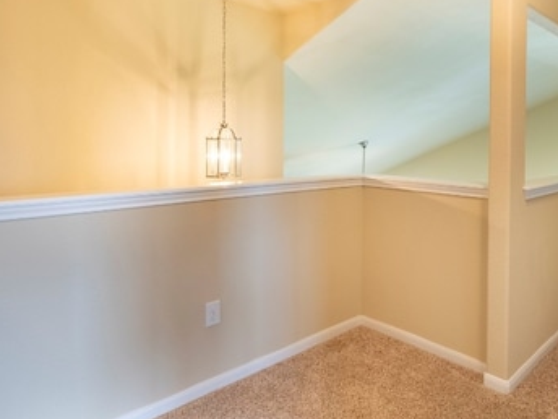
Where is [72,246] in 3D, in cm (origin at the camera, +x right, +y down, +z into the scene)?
(-78, 12, 190)

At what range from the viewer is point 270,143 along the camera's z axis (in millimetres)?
3600

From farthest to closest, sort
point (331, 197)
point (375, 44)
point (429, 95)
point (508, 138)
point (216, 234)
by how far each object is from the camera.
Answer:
point (429, 95) → point (375, 44) → point (331, 197) → point (216, 234) → point (508, 138)

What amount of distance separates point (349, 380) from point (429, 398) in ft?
1.33

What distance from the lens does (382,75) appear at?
370 cm

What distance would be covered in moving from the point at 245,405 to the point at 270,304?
0.50 metres

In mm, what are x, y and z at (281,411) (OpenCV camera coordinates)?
(35, 892, 2132)

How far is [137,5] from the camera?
9.10 feet

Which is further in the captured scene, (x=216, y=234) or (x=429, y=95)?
(x=429, y=95)

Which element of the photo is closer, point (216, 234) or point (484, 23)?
point (216, 234)

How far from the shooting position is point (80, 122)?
2.71m

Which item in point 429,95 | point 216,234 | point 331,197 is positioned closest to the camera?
point 216,234

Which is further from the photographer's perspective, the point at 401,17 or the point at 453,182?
the point at 401,17

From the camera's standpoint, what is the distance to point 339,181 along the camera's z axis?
105 inches

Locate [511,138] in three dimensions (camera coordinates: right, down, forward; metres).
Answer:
(1.10, -0.33, 1.91)

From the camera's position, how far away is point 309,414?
209 cm

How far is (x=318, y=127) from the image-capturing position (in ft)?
13.7

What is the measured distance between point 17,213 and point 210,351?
1.06 m

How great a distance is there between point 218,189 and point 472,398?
1.57 meters

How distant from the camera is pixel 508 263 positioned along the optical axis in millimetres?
2009

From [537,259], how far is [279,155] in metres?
2.12

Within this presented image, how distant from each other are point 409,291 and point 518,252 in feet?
2.40

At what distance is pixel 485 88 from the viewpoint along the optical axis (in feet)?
14.9
